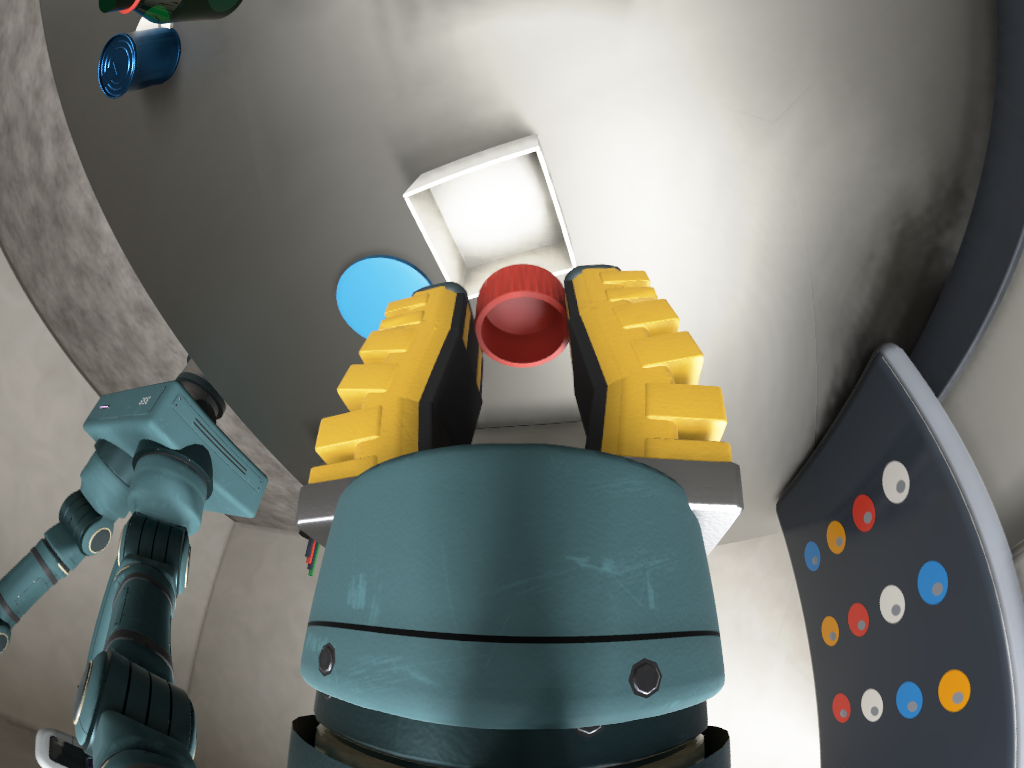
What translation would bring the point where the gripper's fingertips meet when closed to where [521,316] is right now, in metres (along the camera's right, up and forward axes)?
(0.001, 0.010, 0.022)

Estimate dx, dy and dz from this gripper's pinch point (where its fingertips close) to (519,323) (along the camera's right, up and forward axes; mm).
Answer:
(0, 8, 24)

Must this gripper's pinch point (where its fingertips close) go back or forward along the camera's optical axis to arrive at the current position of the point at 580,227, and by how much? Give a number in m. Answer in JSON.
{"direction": "forward", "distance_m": 0.195}

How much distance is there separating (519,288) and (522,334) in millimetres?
33

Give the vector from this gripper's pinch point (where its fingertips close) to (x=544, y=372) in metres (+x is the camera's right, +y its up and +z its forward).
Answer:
(0.034, -0.002, 0.322)

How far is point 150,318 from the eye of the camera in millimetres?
1422

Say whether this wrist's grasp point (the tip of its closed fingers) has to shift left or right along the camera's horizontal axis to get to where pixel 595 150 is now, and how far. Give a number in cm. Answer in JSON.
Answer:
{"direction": "right", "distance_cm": 6.3}

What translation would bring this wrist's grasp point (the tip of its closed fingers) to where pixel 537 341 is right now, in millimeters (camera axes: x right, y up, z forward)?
(7, 1, 23)

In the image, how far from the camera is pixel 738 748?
150.3 cm

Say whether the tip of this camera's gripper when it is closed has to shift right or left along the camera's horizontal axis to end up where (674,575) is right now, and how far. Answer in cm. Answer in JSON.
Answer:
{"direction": "right", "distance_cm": 1.7}

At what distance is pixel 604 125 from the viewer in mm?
246

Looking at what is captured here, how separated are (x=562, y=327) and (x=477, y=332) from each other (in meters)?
0.03

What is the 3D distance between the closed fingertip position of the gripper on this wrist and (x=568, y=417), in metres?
0.39

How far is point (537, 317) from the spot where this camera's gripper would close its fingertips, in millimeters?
25

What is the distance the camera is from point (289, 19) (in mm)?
169

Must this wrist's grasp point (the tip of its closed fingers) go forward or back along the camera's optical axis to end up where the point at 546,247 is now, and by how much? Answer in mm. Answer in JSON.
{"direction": "forward", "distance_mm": 203}

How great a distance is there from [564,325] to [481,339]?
0.03 meters

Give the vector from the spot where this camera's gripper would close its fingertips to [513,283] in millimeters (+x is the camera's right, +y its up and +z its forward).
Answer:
(-2, 16, -1)

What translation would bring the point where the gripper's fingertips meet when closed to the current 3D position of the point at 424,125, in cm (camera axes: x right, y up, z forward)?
(-7.1, 18.6, 13.3)

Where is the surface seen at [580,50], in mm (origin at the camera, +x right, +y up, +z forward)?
(49, 240, 204)
